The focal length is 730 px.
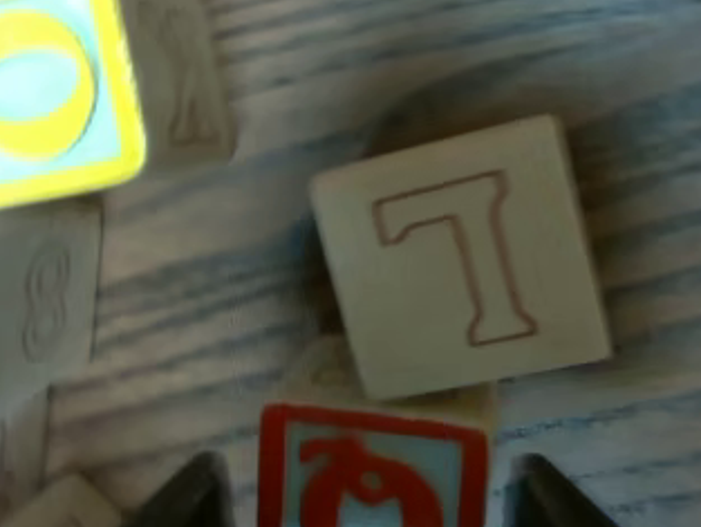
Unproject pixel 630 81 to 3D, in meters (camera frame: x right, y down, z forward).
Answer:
(0.042, -0.027, 0.105)

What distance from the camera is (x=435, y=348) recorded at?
0.290 feet

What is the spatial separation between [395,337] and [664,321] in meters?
0.048

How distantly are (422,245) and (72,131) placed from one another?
0.152 feet

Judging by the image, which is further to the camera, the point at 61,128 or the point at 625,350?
the point at 625,350

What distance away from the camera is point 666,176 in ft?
0.350

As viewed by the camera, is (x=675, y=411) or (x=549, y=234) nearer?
(x=549, y=234)

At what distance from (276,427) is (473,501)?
26mm

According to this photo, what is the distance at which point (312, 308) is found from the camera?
0.401 ft

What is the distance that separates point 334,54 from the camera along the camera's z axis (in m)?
0.114

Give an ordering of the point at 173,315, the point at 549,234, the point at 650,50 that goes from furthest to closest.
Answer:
the point at 173,315, the point at 650,50, the point at 549,234

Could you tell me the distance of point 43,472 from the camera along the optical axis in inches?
5.45

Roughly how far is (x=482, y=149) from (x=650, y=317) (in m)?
0.047

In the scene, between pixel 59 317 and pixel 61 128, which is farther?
pixel 59 317

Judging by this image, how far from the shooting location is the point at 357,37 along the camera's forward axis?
11.3 centimetres

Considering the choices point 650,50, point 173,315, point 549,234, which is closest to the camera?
point 549,234

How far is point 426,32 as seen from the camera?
0.110m

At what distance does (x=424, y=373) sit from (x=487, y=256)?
1.6cm

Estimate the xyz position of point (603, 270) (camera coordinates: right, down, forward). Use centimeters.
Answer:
(3.9, 0.1, 11.1)

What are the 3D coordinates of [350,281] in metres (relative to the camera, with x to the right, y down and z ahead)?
(0.000, 0.002, 0.089)

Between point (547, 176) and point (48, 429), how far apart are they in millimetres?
104

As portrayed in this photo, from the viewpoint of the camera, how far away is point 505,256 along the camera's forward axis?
0.085 metres

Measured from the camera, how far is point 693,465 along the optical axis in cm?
11.4
